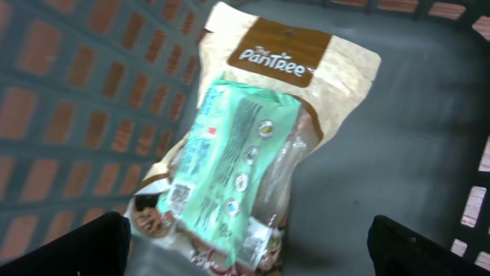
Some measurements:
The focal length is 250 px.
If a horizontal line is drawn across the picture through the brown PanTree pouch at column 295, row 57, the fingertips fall below it.
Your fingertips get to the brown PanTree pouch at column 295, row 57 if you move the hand 39 millimetres right, 43 millimetres up and 134 millimetres forward.
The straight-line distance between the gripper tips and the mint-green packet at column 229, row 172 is 79 millimetres.
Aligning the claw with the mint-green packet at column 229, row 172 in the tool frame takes 11 millimetres left and 25 millimetres down.
